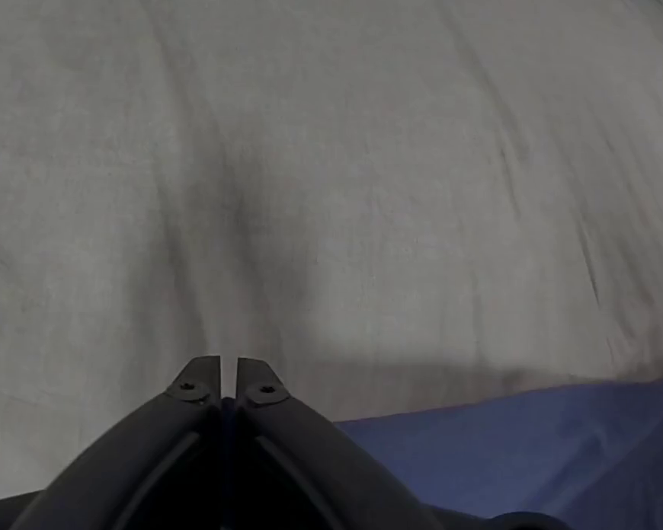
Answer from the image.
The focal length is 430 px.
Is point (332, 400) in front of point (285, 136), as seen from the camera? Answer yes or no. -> Yes.
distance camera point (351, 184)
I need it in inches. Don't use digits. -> Ten inches.
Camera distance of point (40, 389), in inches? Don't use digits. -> Six inches.
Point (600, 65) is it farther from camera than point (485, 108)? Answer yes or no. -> Yes.
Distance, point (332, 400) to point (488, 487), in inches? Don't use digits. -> Four inches.
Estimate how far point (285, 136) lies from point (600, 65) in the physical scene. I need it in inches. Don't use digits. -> Seventeen inches.
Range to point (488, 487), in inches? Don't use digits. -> Eight inches.
